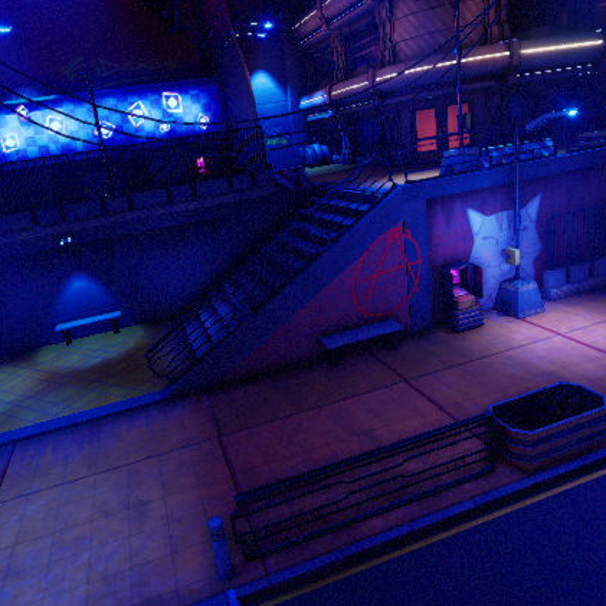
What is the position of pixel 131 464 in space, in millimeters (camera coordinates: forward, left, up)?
(10385, 3914, -3582)

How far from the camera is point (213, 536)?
7312 mm

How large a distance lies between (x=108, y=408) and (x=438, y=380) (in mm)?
8780

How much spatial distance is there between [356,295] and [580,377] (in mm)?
5720

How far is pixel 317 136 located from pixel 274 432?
25.2 m

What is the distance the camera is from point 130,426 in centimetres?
1174

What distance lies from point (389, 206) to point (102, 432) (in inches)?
392

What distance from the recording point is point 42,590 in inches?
300

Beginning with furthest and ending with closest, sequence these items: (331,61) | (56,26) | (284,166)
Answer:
(284,166), (331,61), (56,26)

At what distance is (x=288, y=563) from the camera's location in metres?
7.87

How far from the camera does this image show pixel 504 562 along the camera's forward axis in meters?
7.96

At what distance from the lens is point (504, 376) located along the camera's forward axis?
12481 mm

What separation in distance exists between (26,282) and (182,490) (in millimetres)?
11212

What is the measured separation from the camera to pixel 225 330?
15405 mm

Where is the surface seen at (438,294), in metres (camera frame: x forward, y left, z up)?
(15.53, -4.23, 0.38)

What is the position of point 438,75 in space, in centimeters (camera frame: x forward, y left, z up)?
(1993, -576, 995)

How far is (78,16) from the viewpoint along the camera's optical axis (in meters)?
19.7

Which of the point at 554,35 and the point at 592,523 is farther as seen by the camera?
the point at 554,35

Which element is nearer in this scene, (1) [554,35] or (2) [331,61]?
(1) [554,35]

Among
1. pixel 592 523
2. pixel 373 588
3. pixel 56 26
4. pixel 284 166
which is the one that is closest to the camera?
pixel 373 588

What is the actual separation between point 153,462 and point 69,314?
9.32m

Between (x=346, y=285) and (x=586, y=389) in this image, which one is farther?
(x=346, y=285)

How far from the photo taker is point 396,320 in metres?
14.9
